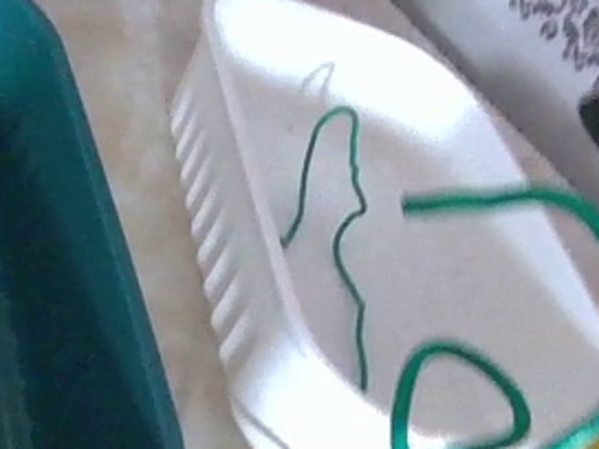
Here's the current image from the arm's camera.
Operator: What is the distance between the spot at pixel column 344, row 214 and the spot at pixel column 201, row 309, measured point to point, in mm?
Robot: Just about 116 millimetres.
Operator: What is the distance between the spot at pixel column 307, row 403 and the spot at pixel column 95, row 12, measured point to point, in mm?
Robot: Just about 266 millimetres.
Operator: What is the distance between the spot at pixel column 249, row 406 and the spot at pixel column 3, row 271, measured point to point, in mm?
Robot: Just about 97 millimetres.
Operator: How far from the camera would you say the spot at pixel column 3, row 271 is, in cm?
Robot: The depth is 29.4 centimetres.
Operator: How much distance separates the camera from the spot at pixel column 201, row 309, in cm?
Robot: I'd estimate 34.2 centimetres.
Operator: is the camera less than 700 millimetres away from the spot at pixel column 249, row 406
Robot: yes
